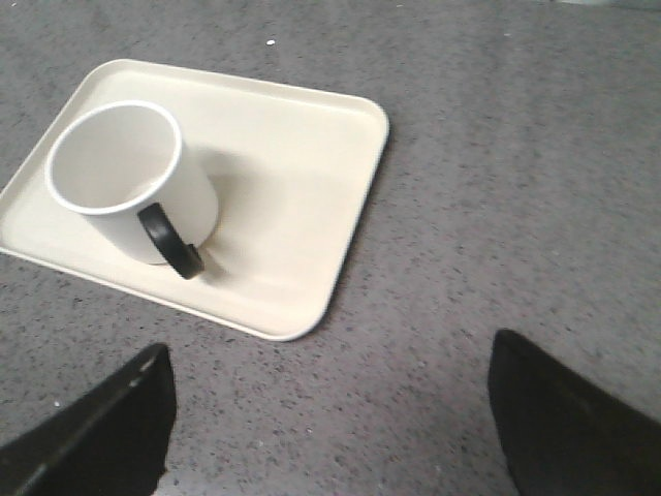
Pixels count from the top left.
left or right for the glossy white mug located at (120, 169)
Left, that's it.
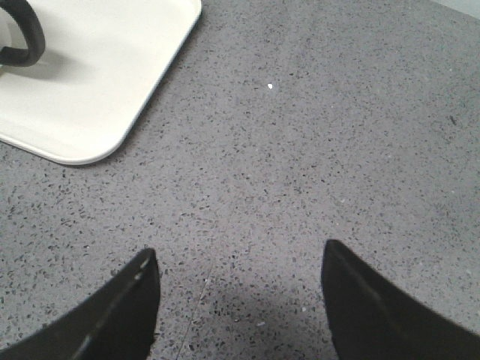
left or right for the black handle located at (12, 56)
Left, that's it.
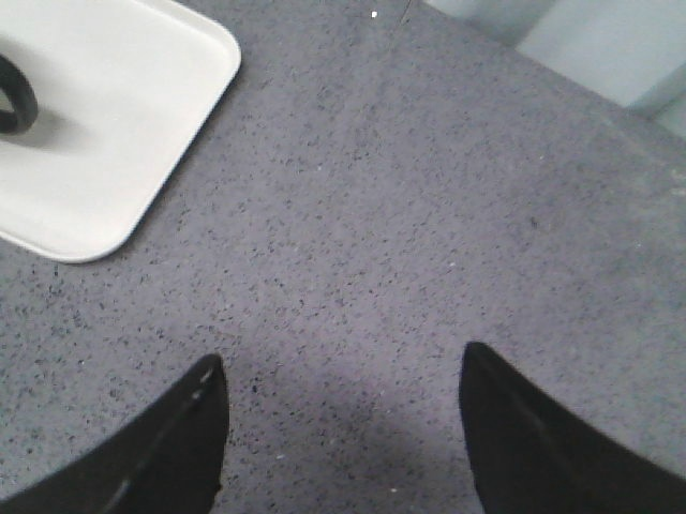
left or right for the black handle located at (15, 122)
Left, that's it.
